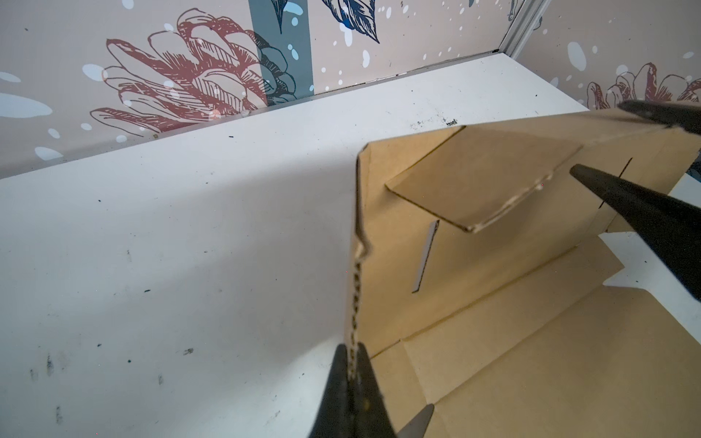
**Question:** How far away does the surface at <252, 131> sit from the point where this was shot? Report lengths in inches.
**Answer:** Maybe 14.0in.

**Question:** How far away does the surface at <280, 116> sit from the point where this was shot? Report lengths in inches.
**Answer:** Maybe 15.0in.

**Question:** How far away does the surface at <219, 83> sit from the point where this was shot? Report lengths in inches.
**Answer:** Maybe 14.3in.

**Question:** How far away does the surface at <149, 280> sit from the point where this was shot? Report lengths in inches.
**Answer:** Maybe 9.1in.

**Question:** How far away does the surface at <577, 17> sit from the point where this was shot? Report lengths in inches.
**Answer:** Maybe 21.2in.

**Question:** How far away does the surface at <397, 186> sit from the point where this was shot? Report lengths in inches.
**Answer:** Maybe 4.6in.

